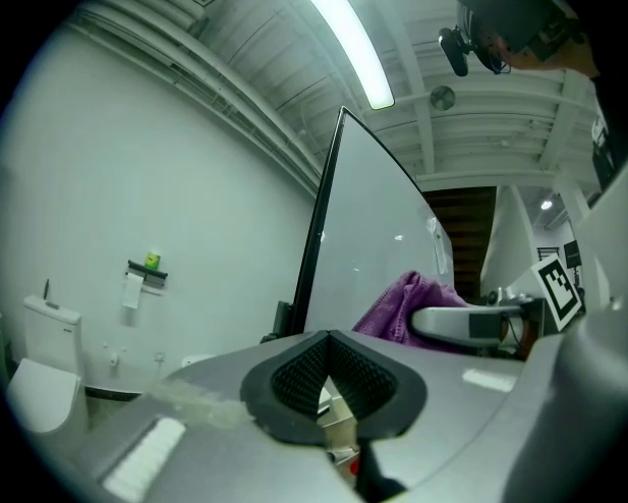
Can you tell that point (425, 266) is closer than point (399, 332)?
No

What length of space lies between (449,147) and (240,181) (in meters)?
2.310

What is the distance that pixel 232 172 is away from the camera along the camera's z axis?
1.346m

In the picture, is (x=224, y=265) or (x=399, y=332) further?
(x=224, y=265)

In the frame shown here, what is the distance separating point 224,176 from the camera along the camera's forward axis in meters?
1.285

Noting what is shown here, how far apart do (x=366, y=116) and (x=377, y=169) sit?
1.432 m

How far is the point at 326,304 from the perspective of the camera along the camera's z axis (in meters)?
0.244

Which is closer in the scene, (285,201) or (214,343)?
(214,343)

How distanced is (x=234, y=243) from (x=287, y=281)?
720 millimetres

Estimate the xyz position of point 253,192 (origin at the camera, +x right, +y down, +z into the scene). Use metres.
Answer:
(-0.635, -0.615, 1.524)

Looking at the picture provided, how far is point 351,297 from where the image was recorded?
0.278 meters

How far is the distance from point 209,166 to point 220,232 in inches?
24.66

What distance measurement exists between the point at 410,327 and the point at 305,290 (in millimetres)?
151

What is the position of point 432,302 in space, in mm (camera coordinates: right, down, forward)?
(103, 45, 110)

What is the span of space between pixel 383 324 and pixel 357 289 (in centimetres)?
15.6

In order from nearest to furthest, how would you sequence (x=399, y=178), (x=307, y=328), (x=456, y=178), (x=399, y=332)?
(x=399, y=332)
(x=307, y=328)
(x=399, y=178)
(x=456, y=178)

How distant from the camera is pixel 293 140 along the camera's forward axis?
1319mm

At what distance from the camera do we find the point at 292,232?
187.5cm

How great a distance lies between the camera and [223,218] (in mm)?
1277

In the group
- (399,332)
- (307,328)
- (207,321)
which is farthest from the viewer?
(207,321)

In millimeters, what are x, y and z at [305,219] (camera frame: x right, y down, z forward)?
(-112, -434, 2066)

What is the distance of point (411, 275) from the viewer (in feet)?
0.492

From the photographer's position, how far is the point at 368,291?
1.010 feet
